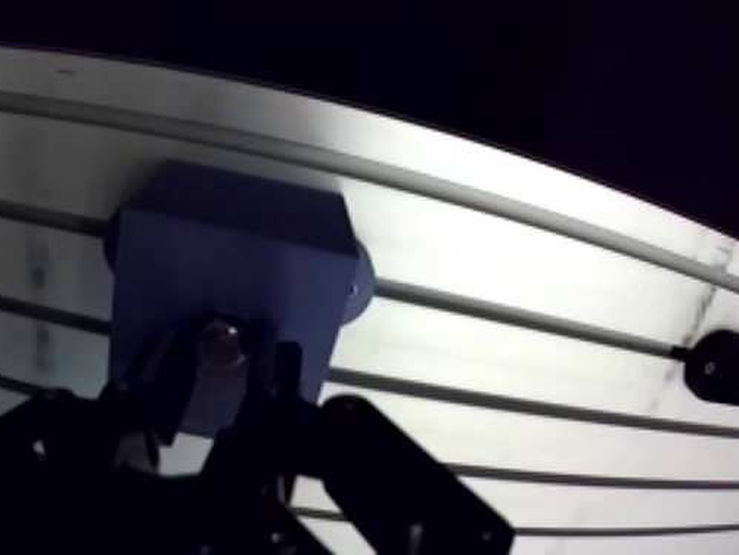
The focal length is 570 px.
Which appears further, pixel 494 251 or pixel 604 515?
pixel 604 515

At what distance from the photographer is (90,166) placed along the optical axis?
216 millimetres

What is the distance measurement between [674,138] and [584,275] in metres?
0.083

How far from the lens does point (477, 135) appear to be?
0.762ft

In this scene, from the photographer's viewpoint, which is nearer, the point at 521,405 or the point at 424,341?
the point at 424,341

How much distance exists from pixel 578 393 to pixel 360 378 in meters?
0.123

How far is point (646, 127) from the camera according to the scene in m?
0.238

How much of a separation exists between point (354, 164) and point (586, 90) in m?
0.109

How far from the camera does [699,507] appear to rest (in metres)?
0.366

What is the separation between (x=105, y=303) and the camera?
24.2 cm

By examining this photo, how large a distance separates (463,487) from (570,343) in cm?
19.8

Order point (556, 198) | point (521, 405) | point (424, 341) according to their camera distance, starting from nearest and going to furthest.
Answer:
point (556, 198) < point (424, 341) < point (521, 405)

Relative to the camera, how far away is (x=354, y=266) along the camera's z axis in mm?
172

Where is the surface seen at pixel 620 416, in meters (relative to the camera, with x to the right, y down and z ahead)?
(0.155, 0.084, 0.315)

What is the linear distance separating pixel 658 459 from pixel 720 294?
4.83 inches

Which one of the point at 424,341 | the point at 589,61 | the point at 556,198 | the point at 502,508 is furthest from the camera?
the point at 502,508

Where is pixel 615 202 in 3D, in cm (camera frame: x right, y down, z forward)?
(11.8, -3.6, 25.1)

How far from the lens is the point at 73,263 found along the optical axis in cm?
23.2

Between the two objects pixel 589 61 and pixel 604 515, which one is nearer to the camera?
pixel 589 61

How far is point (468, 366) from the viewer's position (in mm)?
278

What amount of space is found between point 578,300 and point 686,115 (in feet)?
0.355

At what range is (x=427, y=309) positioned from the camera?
262mm

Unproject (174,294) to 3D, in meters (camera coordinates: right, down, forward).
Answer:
(-0.060, 0.005, 0.168)
